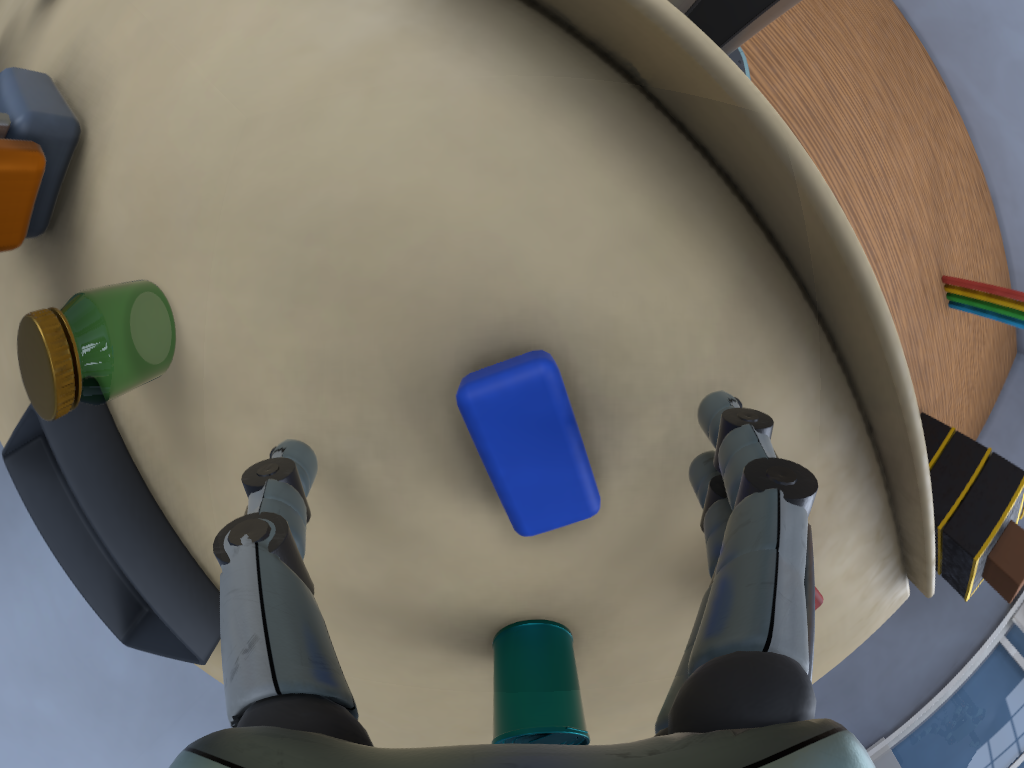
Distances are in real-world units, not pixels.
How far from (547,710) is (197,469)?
0.668 feet

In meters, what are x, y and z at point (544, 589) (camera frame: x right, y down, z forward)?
(0.016, 0.101, 0.175)

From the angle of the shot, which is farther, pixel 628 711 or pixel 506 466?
pixel 628 711

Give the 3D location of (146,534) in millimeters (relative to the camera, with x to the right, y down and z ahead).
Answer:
(-208, 86, 142)

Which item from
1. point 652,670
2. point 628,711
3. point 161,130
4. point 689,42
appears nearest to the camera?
point 689,42

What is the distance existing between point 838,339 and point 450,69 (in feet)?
0.64

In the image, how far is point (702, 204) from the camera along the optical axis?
0.403 feet

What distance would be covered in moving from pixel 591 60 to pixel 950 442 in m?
2.06

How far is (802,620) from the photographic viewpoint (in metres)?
0.04

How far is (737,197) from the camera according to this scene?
0.400 ft

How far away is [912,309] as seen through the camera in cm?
97.5

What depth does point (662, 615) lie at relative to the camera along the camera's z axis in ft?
0.61

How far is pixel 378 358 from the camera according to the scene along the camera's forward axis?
138 mm

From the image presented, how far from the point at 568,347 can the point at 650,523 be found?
9.2cm

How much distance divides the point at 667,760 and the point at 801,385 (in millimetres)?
174

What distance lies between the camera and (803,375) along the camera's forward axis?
0.473 feet

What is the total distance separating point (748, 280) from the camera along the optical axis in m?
0.13

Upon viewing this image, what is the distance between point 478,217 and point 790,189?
107mm

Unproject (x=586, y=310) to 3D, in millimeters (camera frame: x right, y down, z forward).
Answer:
(26, -26, 135)

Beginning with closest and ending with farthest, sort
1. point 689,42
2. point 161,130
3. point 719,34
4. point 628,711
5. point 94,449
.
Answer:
1. point 689,42
2. point 161,130
3. point 94,449
4. point 628,711
5. point 719,34

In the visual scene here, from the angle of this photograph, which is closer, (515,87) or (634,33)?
(634,33)

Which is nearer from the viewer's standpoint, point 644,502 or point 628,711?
point 644,502

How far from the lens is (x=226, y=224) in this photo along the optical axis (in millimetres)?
119
